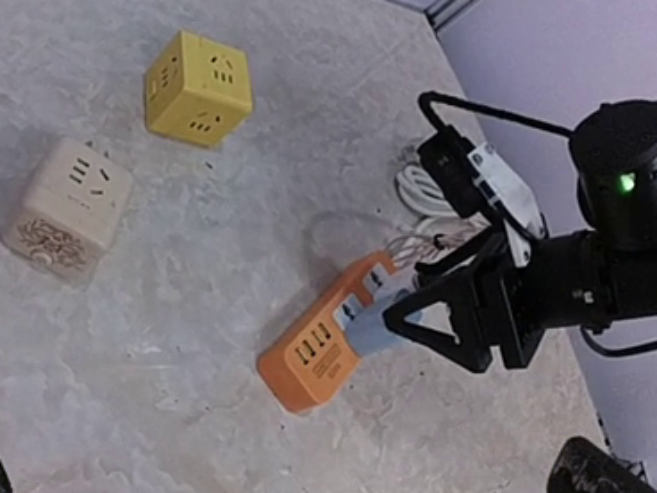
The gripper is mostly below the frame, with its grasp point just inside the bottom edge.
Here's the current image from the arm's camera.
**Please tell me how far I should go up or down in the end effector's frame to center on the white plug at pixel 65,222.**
In gripper coordinates, the vertical correction needed to align with the white plug at pixel 65,222 is 8.1 cm down.

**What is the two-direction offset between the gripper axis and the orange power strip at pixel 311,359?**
The alignment correction needed for the orange power strip at pixel 311,359 in the tool frame is 2.7 cm to the right and 21.2 cm down.

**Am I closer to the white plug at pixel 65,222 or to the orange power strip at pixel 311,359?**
Given the white plug at pixel 65,222 and the orange power strip at pixel 311,359, the closer one to the gripper is the white plug.

